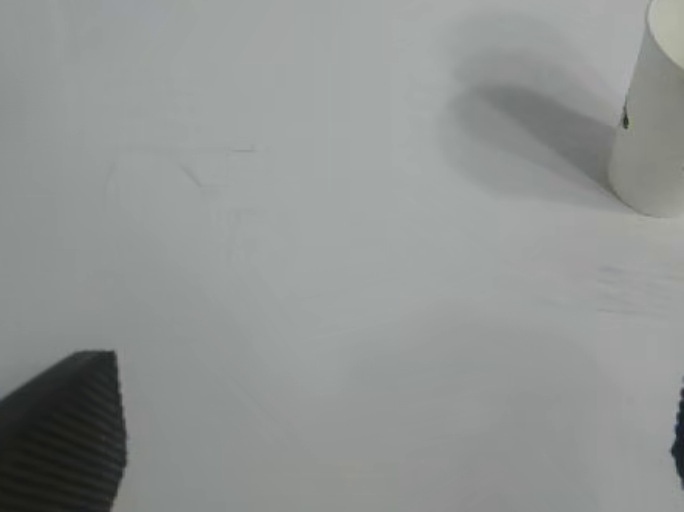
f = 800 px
Query: How far does pixel <262, 242> lie from the point of view of this shot? No need to be exact.
Result: 44 cm
Query: depth from camera for pixel <415, 149>
No need to be exact.
Result: 49 cm
Query: In this picture, how far from the camera is pixel <197, 472>? No need to be exact.
Result: 37 cm
Query: Relative to the camera, is pixel <669, 8> nearer than pixel <271, 42>? True or false?
Result: True
Query: How far into the scene is pixel <51, 320>, counting from the camera? No need to be exact.
Result: 41 cm
Query: Give me the depth of pixel <421, 268>. No need to be exact.
Result: 44 cm
Query: Estimate, in the real 3D scene, the distance from pixel <271, 42> to pixel <669, 8>. No need to be exact.
Result: 26 cm
